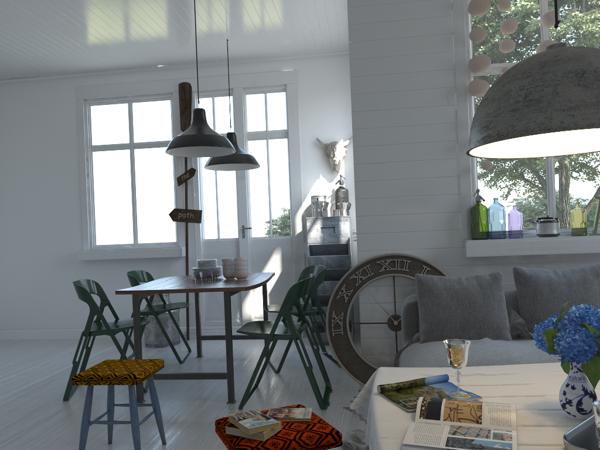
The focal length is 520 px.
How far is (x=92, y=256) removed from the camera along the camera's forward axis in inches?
277

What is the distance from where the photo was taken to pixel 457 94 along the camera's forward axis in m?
4.29

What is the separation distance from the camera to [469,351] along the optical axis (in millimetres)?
3266

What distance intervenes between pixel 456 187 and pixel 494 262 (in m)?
0.70

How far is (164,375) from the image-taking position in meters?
4.22

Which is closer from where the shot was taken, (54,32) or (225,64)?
(54,32)

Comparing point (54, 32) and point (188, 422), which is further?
point (54, 32)

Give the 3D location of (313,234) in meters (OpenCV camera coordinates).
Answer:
(0.16, 0.00, 6.17)

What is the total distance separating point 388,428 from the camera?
1607 mm

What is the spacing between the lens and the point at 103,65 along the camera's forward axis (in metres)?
6.90

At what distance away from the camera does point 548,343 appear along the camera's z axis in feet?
5.46

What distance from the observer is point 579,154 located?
14.0 feet

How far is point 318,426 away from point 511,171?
121 inches

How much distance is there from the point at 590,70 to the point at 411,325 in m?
2.66

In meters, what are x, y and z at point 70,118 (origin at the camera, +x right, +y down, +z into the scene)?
(-3.19, -1.61, 7.23)

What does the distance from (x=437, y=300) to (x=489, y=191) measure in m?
1.20

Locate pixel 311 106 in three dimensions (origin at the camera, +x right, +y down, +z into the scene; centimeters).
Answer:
(15, -167, 682)

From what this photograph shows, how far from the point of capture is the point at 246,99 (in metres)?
6.98

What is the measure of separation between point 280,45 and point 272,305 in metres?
3.24

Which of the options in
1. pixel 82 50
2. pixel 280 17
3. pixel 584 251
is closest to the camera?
pixel 584 251

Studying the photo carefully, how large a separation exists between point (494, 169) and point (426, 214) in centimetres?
68

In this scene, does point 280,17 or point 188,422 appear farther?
point 280,17

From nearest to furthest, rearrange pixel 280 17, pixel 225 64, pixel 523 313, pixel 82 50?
pixel 523 313
pixel 280 17
pixel 82 50
pixel 225 64
